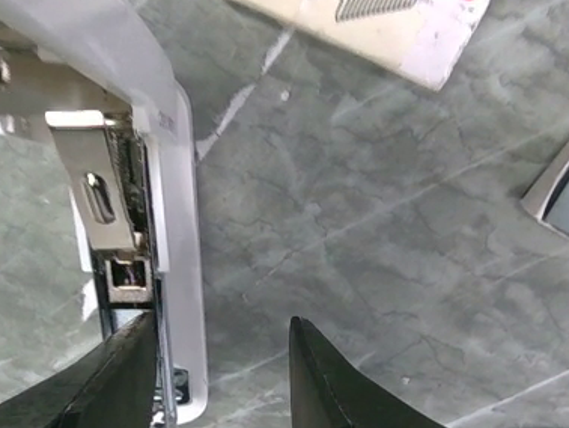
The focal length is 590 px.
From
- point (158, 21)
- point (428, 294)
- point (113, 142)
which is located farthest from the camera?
point (428, 294)

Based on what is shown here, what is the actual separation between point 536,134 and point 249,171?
74mm

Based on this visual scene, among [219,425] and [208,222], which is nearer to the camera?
[208,222]

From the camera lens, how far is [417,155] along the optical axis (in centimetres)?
15.8

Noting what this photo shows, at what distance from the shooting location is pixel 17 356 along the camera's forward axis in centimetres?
18.1

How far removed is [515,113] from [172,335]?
0.105 m

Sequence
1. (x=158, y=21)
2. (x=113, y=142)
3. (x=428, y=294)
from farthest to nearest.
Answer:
(x=428, y=294) → (x=158, y=21) → (x=113, y=142)

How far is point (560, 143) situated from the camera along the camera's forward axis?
0.158 m

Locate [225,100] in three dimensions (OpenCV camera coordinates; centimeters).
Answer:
(-1.5, -2.9, 15.2)

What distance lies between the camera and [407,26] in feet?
0.428

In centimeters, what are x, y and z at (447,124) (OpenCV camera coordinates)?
(4.1, -2.2, 15.5)

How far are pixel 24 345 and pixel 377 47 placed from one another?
0.447ft

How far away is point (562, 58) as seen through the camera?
15.0 centimetres

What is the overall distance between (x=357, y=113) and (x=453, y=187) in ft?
0.109

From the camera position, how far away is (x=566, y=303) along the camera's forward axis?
0.574ft

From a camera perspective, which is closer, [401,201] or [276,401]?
[401,201]

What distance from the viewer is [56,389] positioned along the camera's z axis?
92mm

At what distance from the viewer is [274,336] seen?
7.04 inches

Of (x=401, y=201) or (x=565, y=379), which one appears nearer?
(x=401, y=201)

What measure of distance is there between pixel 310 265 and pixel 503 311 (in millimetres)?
58

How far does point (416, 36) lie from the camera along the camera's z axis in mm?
131

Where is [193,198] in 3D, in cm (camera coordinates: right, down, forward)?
(-2.4, -0.4, 15.4)

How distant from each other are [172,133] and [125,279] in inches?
1.47
